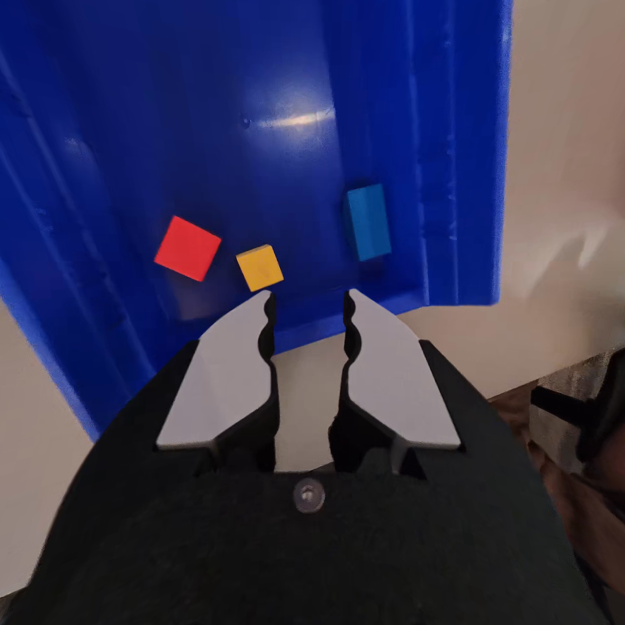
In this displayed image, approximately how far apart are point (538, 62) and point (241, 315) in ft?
1.102

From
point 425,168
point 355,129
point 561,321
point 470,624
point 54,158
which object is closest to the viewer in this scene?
point 470,624

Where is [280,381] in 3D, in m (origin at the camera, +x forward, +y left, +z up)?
(0.243, 0.029, -0.064)

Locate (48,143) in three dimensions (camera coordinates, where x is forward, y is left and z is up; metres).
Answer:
(0.119, 0.120, 0.077)

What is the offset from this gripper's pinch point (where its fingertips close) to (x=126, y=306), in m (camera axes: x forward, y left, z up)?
(0.004, 0.103, -0.006)

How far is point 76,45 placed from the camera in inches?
5.63

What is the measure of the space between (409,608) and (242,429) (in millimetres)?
44

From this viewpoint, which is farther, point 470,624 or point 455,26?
point 455,26

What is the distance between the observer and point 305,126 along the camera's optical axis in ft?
0.613

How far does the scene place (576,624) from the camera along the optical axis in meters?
0.038

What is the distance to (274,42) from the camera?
16.9cm

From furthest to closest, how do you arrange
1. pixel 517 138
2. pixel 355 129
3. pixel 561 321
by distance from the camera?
pixel 561 321 → pixel 517 138 → pixel 355 129

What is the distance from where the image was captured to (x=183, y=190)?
0.177m

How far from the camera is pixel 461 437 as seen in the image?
0.205 ft

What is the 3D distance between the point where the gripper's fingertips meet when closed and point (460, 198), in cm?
10.1

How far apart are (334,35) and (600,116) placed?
0.938 feet

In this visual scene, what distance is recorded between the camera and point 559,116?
0.816 ft

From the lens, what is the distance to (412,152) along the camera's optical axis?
168 mm

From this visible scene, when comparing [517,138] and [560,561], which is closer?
[560,561]

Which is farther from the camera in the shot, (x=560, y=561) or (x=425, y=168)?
(x=425, y=168)

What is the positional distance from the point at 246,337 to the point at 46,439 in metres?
0.224

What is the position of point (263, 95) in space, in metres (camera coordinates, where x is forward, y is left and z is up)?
(0.175, 0.033, 0.144)

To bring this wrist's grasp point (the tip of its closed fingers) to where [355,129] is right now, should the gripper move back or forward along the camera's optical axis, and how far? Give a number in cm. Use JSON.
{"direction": "forward", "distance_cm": 5.3}

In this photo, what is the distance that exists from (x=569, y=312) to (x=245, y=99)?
432 millimetres

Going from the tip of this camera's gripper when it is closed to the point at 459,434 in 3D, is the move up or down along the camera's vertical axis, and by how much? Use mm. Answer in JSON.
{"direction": "down", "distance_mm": 39}

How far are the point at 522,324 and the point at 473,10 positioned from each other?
310 millimetres

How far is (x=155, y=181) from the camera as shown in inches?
6.71
